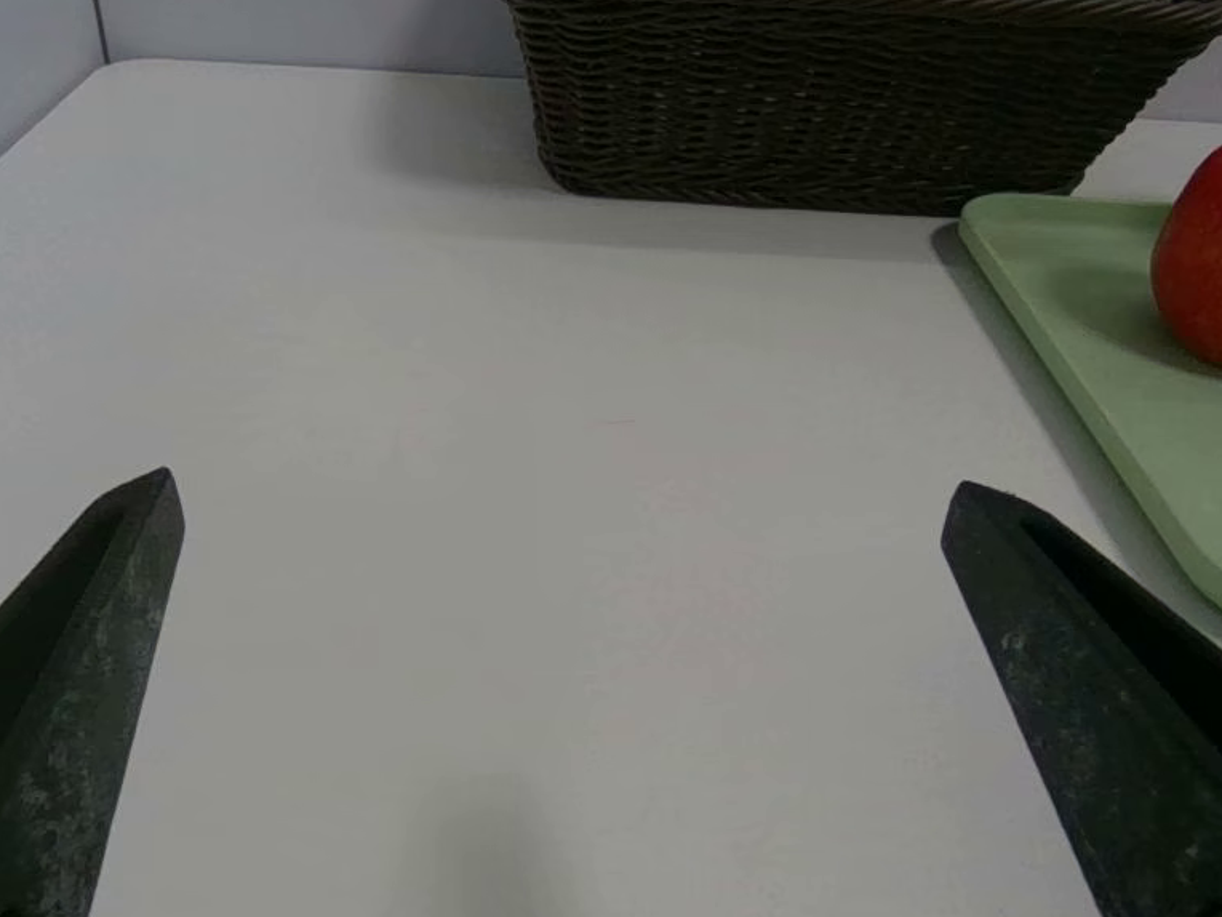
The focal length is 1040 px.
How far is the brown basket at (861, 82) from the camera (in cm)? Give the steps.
Actual size ≈ 24.7 cm
Edge pixels: (530, 83), (1162, 83)
Size in the image = 1162 − 530 = 632 px
Distance = focal length × actual size / size in the image = 1040 × 24.7 / 632 = 40.6 cm
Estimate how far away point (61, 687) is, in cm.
8.6
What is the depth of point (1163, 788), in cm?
8.3
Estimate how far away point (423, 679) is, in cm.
23.9
